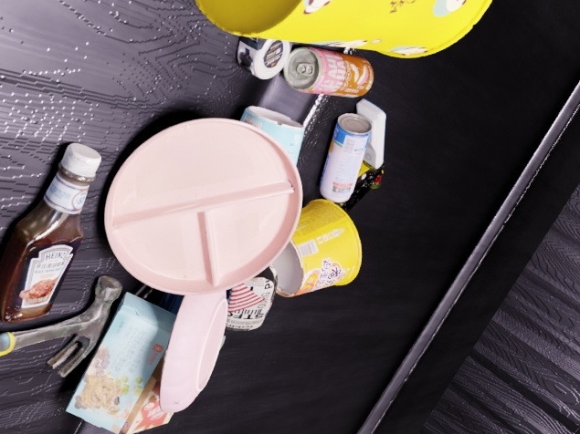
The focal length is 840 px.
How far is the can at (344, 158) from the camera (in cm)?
127.6
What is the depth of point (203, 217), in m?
0.951
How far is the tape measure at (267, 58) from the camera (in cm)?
98.0
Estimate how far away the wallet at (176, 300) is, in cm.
117.3
